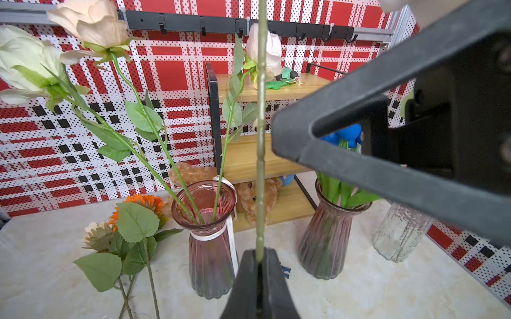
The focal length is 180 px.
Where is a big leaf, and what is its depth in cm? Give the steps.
Location: (102, 265)
Opposite edges: (88, 278), (115, 255)
Size in pixels = √((115 − 88)² + (278 − 255)²) = 35 px
Physical size ≈ 7.0 cm
Distance from the camera = focal length × physical size ÷ size in pixels = 180 × 7.0 ÷ 35 = 36.0 cm
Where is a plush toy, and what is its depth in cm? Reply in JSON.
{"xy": [245, 188], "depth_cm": 46.0}
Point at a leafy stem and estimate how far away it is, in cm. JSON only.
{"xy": [112, 53], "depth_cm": 23.9}
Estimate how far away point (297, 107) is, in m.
0.062
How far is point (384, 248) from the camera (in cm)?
44.3
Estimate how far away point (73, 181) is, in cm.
53.9
